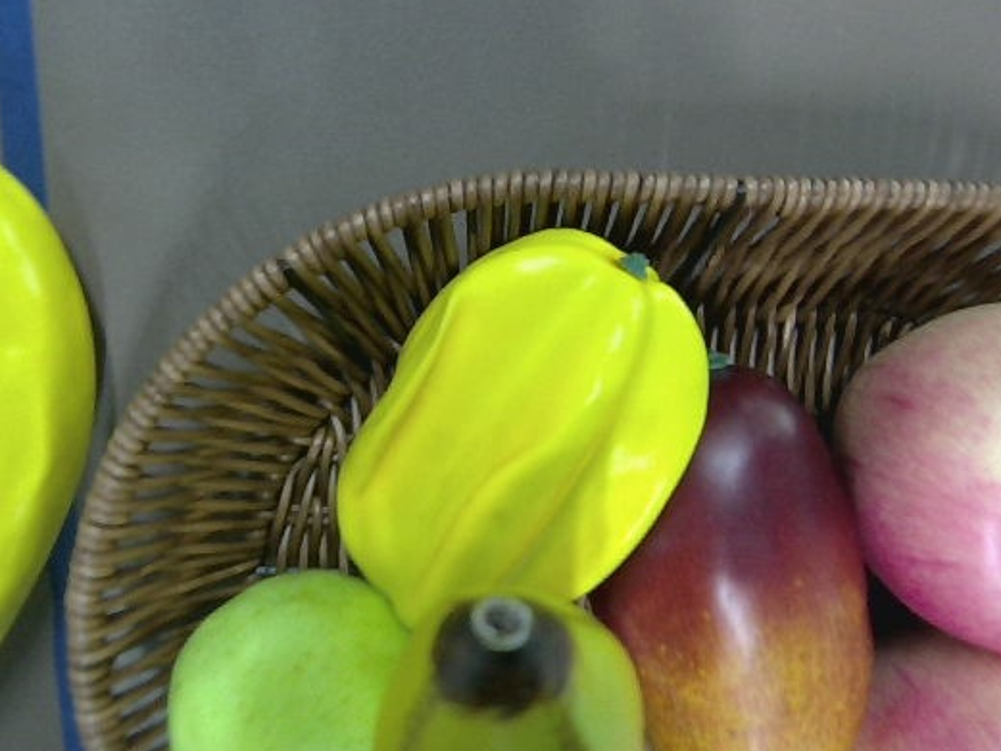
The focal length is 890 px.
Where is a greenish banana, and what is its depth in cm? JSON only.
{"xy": [513, 692], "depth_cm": 11.4}
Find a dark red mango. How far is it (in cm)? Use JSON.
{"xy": [734, 609], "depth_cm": 19.0}
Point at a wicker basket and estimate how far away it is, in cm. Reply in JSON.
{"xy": [804, 273], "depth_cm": 23.1}
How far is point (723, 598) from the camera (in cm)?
19.1
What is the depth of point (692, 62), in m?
0.24
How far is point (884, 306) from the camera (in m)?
0.24
